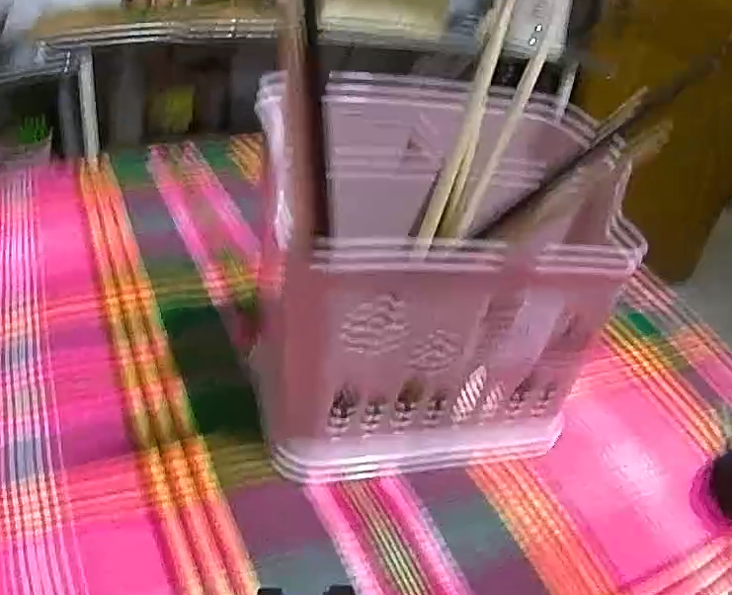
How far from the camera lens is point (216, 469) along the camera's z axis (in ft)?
0.807

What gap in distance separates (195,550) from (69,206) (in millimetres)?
317

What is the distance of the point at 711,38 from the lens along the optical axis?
4.680 feet

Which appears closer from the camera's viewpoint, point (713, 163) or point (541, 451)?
point (541, 451)

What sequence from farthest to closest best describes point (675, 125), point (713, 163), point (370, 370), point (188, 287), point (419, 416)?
point (713, 163) > point (675, 125) > point (188, 287) > point (419, 416) > point (370, 370)

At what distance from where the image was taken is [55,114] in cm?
98.1

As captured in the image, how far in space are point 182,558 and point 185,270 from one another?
7.98 inches

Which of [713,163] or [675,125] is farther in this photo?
[713,163]

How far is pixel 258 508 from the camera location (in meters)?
0.233

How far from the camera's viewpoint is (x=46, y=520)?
0.210 metres

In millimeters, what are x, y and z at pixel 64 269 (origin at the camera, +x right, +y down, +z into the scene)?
(-189, -26, 356)

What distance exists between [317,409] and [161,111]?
1265 millimetres

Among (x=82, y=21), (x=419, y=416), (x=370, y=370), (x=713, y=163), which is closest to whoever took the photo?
(x=370, y=370)

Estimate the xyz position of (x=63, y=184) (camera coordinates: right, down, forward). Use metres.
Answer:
(-0.243, -0.105, 0.456)

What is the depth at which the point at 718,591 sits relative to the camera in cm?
22.9

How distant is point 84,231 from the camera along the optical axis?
39.5 cm

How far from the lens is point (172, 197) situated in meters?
0.450

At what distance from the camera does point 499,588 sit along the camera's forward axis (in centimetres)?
21.8

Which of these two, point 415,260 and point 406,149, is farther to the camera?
point 406,149

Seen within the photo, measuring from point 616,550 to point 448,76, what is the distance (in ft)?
4.653

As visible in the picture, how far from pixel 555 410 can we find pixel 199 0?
1200 mm

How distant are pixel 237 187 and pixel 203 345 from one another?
0.201 meters

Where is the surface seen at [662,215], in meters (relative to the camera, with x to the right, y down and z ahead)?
(0.940, -0.306, 1.780)
